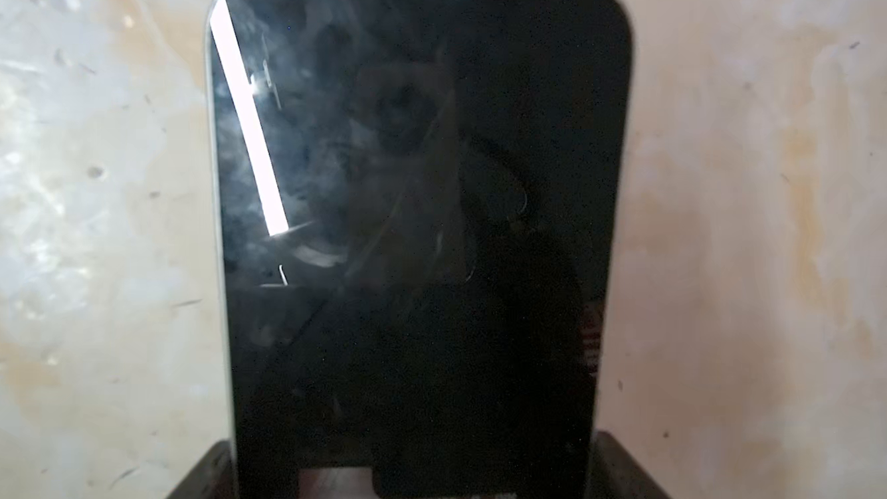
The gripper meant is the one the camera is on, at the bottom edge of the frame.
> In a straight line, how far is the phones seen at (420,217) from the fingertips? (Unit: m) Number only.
0.056
